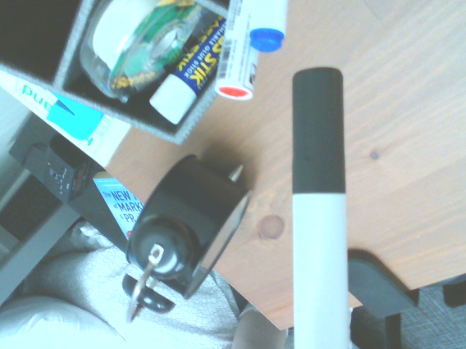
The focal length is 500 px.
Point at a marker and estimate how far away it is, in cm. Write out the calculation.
Pixel: (270, 6)
Edges: (251, 22), (285, 22)
Apparent size = 285 - 251 = 34 px
Actual size ≈ 1.4 cm
Depth = focal length × actual size / apparent size = 500 × 1.4 / 34 = 20.6 cm
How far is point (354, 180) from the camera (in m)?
0.347
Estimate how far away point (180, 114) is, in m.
0.281
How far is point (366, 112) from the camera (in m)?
0.312
